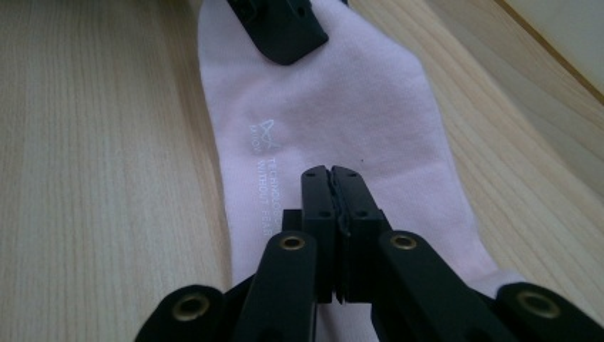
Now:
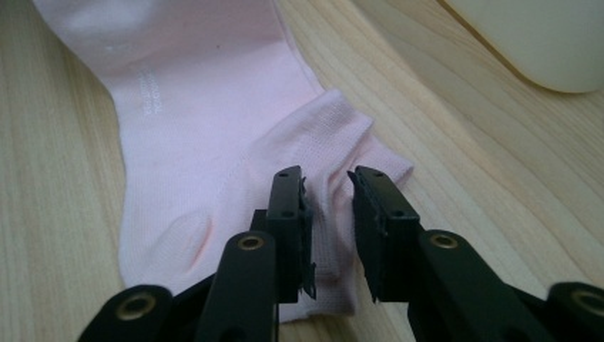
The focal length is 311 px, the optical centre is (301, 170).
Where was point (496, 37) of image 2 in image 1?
out of view
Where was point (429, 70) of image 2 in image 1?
[576, 157]
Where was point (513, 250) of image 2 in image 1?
out of view
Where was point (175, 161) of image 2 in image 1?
hidden
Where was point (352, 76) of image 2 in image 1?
[492, 153]
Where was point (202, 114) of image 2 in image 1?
hidden
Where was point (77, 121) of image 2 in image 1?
[194, 167]
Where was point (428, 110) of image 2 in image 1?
[582, 205]
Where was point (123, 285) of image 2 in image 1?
out of view
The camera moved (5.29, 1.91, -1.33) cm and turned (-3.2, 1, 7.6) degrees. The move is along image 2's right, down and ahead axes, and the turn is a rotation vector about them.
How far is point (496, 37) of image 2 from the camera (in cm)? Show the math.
Match in image 1: out of view, so can't triangulate
Estimated depth ≈ 14.4 cm
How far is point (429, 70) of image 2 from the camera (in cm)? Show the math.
Match in image 1: (576, 157)
Lens distortion: small
Corrected for the turn = (576, 157) rotated by (3.2, -1, -7.6) degrees = (563, 104)
Parallax in x = 563 - 429 = 134 px
Pixels from centre = 563 - 301 = 262 px
Depth = (focal length × move right - pixels from centre × move ahead) / parallax = (311 × 5.29 - 262 × (-1.33)) / 134 = (1645.19 - (-348.46)) / 134 = 1993.65 / 134 = 14.9 cm
